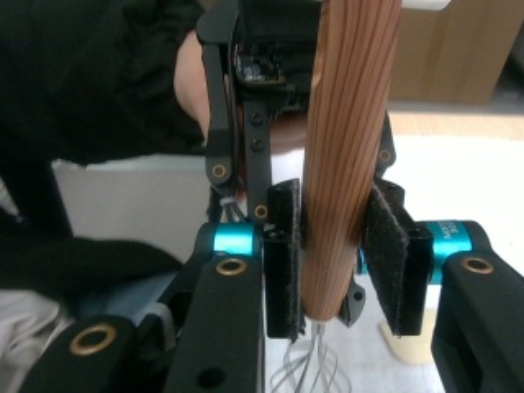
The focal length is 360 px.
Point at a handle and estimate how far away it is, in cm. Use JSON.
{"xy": [349, 99], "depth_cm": 7.1}
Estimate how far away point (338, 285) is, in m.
0.10
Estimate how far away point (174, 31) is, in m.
0.23
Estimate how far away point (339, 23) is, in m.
0.07
